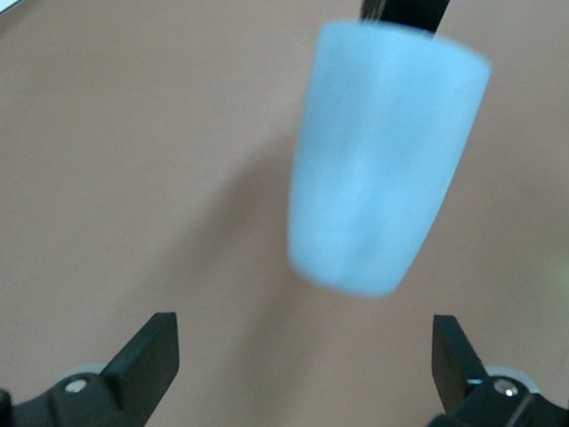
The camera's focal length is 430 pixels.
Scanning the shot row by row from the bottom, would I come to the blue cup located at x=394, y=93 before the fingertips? No
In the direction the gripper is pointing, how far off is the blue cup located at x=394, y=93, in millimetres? Around 37 mm
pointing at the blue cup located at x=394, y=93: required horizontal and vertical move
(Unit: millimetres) Right by 38 mm / up by 97 mm
